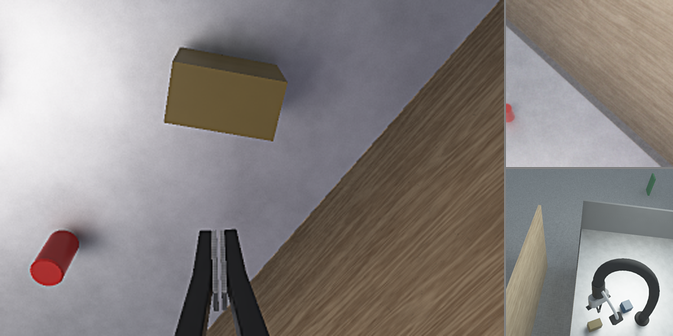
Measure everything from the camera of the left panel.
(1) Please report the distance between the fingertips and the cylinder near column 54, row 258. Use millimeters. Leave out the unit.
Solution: 246
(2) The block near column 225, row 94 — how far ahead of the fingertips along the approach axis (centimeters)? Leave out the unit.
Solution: 14.1
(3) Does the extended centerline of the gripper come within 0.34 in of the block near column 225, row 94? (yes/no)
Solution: No.
